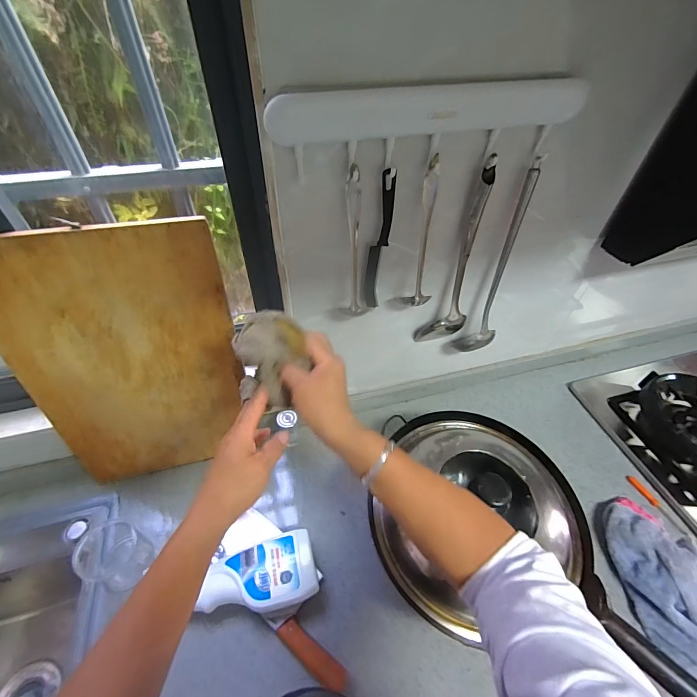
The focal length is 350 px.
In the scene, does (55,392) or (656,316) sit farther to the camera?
(656,316)

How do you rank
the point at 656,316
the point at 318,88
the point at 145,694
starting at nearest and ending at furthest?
1. the point at 145,694
2. the point at 318,88
3. the point at 656,316

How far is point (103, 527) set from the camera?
641 millimetres

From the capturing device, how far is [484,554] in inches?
13.01

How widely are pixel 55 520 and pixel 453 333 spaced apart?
865 millimetres

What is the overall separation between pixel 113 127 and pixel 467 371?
146.6 centimetres

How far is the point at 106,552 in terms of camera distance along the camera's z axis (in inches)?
24.24

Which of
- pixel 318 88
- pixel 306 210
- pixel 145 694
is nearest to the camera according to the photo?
pixel 145 694

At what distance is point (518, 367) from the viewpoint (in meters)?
0.880

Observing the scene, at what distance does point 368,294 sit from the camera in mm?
568

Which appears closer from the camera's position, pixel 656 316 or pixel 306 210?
pixel 306 210

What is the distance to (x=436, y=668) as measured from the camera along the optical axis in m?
0.510

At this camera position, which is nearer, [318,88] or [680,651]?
[318,88]

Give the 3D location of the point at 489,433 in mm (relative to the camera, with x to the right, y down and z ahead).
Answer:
(265, 159, 662)

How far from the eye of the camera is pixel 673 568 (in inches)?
21.81

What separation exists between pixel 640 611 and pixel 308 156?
83.5 centimetres

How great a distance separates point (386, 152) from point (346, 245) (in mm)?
132

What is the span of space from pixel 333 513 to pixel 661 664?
1.578ft

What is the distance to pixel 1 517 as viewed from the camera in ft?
2.161

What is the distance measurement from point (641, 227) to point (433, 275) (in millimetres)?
347

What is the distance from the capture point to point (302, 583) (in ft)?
1.797

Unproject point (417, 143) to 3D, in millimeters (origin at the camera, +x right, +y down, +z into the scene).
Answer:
(85, -254, 427)

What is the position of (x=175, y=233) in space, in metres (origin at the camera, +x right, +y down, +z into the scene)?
(-0.233, -0.156, 0.472)
